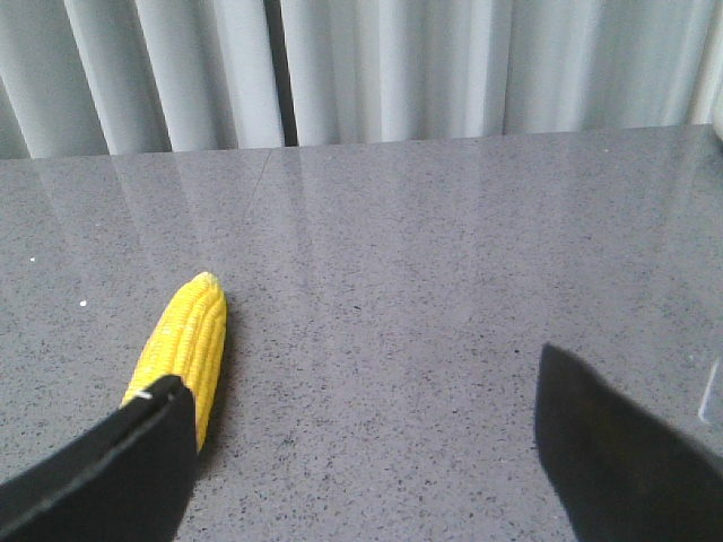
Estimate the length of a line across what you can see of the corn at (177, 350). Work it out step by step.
True size ~ 4.7 cm
Endpoints: (149, 339), (219, 367)
Size in pixels = sqrt((219 - 149)**2 + (367 - 339)**2) = 75 px
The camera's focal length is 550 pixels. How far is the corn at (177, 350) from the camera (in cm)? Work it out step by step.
Depth = focal length * true size / size in pixels = 550 * 4.7 / 75 = 34.5 cm
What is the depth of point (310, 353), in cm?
40.2
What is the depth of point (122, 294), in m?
0.48
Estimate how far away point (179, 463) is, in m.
0.10
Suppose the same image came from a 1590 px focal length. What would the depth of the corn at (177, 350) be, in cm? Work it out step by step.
Depth = focal length * true size / size in pixels = 1590 * 4.7 / 75 = 99.6 cm
